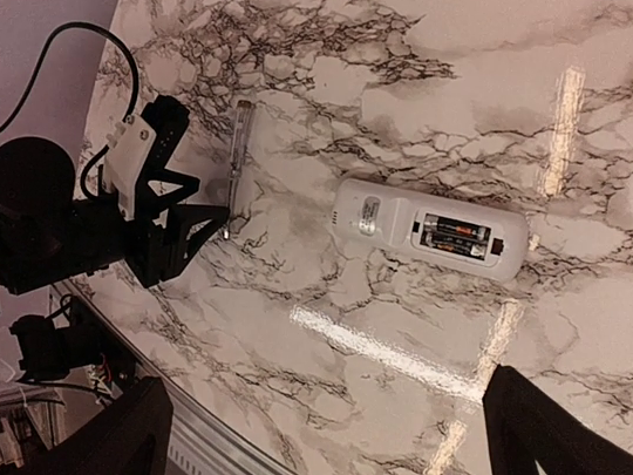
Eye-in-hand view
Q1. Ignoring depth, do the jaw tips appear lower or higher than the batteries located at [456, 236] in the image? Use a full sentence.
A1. The jaw tips are lower in the image.

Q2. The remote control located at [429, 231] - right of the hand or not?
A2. Yes

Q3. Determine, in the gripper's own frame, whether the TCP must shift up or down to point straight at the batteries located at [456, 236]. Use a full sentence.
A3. For pointing at the batteries located at [456, 236], the required vertical shift in the gripper's frame is down.

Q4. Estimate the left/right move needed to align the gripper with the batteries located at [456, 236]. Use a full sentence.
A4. The left/right displacement of the batteries located at [456, 236] relative to the tool tip is 0.087 m to the right.

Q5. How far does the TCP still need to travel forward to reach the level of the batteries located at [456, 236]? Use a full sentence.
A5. Measured along the approach axis, the fingertips are short of the batteries located at [456, 236] by 0.152 m.

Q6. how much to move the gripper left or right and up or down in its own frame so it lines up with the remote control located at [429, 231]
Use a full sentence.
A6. In the end effector's frame, pointing the fingers straight at the remote control located at [429, 231] calls for a shift of 0.071 m to the right and 0.051 m down.

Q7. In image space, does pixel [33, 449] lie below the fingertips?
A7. Yes.

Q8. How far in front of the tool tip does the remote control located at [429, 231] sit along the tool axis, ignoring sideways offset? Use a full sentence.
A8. Counting only the direction the gripper points, the remote control located at [429, 231] is ahead of the jaw tips by 0.162 m.

